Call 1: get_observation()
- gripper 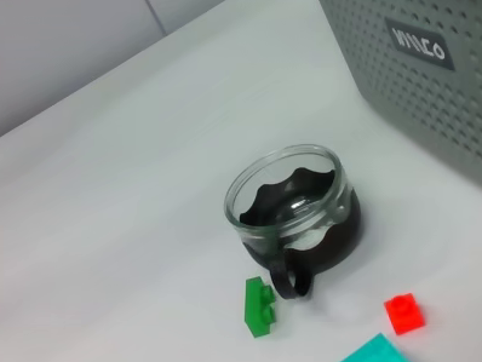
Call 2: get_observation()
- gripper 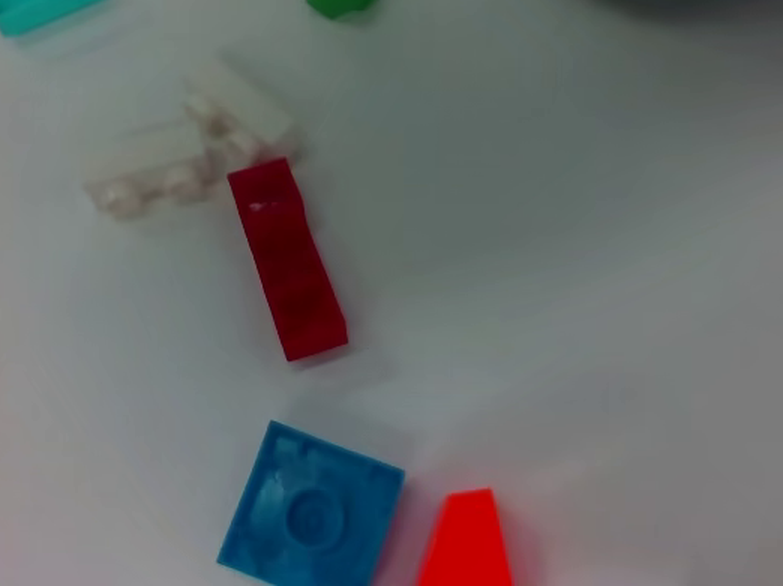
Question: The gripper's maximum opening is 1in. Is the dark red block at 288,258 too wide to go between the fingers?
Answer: No

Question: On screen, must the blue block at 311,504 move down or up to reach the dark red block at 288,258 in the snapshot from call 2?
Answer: Up

